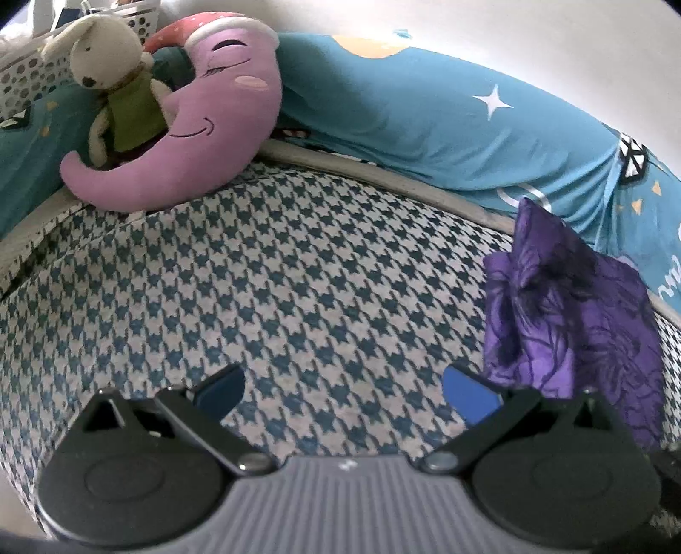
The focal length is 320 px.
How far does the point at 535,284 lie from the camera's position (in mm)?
203

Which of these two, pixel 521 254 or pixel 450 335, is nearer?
pixel 521 254

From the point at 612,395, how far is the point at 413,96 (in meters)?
0.370

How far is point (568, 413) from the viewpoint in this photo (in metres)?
0.067

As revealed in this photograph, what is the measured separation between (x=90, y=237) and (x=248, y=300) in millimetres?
216

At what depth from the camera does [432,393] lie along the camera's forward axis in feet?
0.704

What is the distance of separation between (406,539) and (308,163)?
384 millimetres

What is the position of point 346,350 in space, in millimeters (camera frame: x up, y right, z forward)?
(-41, -1, 231)

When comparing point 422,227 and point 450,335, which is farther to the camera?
point 422,227

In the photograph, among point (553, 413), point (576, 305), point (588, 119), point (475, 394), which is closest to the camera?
point (553, 413)

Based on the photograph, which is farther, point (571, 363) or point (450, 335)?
point (450, 335)

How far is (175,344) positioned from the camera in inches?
8.50

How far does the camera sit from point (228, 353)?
0.220 metres

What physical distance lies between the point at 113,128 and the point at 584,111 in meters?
0.629

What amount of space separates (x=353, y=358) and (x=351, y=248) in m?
0.110

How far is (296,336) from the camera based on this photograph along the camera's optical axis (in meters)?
0.234

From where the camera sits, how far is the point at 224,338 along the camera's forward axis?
227mm

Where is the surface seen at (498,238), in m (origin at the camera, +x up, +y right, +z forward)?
(0.063, 0.169, 0.326)

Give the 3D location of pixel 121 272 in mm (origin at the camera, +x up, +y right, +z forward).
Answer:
(21, -213, 242)

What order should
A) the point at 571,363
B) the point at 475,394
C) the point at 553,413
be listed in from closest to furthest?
the point at 553,413
the point at 475,394
the point at 571,363

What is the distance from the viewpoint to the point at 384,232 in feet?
1.013

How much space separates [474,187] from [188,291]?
0.328 meters

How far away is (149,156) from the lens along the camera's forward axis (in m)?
0.264
